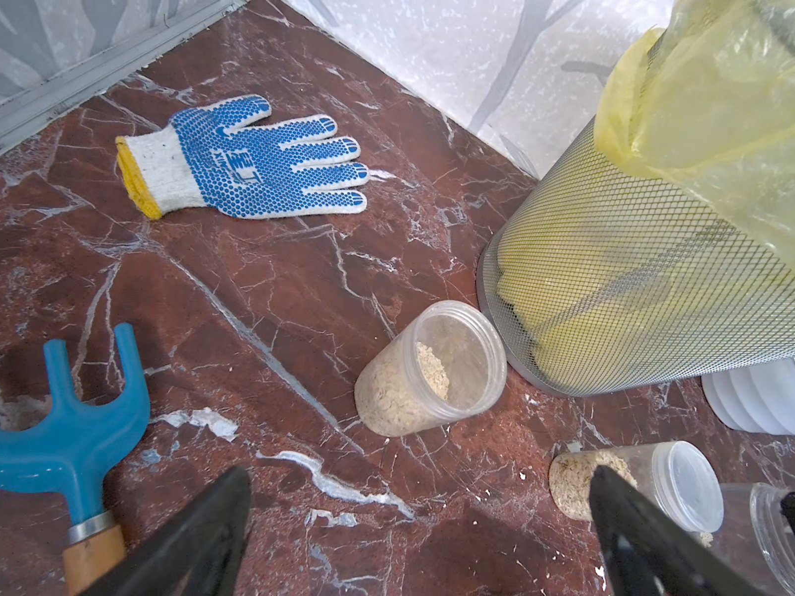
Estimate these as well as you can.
Suppose the lens faces south horizontally: is the yellow bag located at <757, 114> more to the east or west of the image centre?
West.
To move the yellow bag located at <757, 114> farther from the frame's centre, would a right or left pan of the camera help?
Left.
